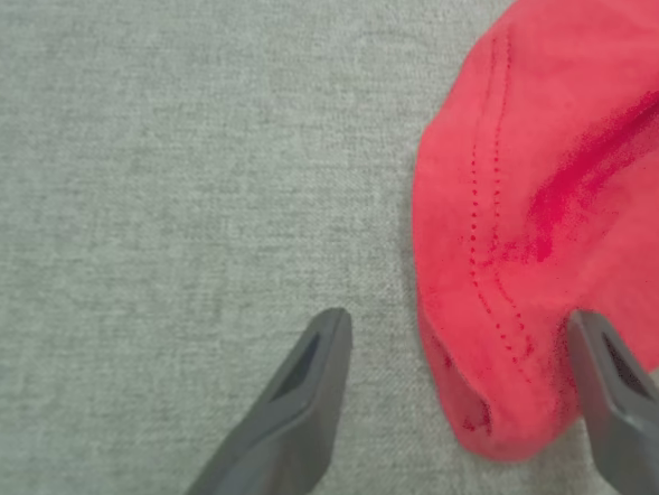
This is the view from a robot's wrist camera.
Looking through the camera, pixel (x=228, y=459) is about 2.9 inches away.
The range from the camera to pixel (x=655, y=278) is 4.2 inches.
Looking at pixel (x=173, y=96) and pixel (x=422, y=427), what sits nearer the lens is pixel (x=422, y=427).
